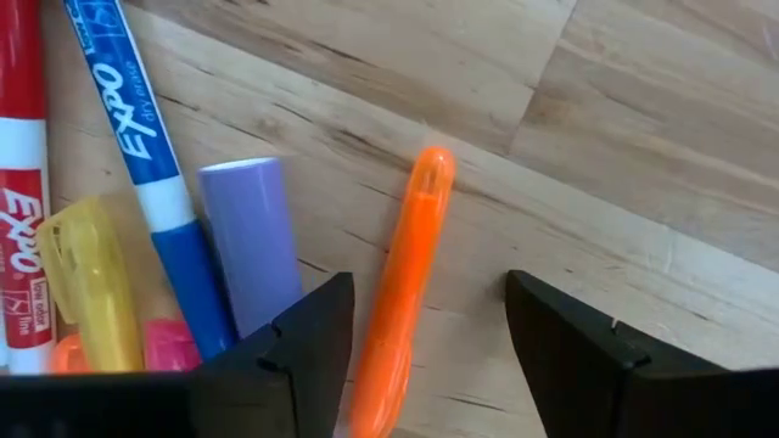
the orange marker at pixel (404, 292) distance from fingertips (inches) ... 0.4
